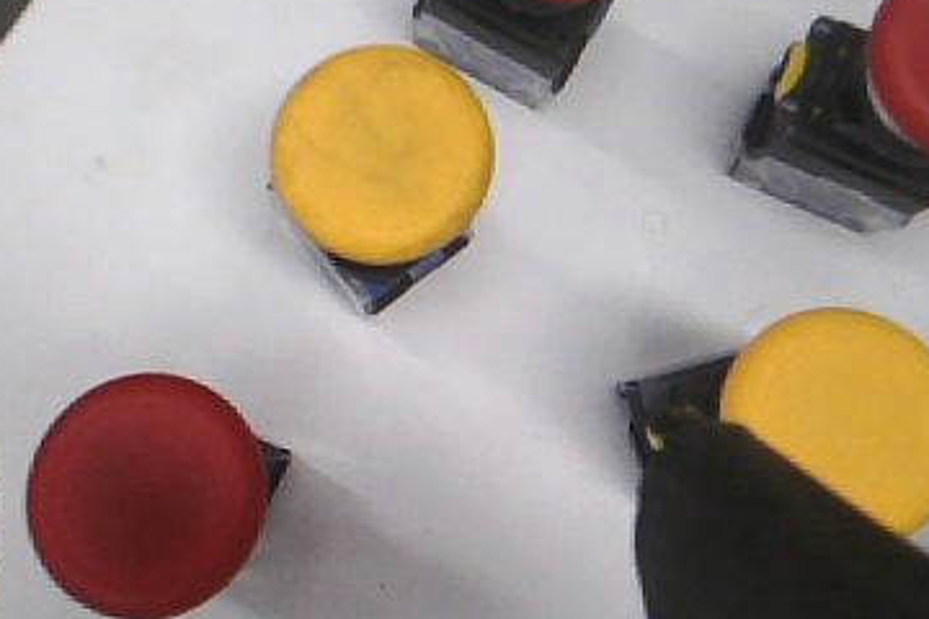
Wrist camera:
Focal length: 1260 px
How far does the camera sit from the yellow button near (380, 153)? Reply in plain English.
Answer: The estimated depth of the yellow button near (380, 153) from the camera is 21.1 centimeters.
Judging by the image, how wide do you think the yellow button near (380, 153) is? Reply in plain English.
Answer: Side to side, the width of the yellow button near (380, 153) is about 3.7 centimeters.
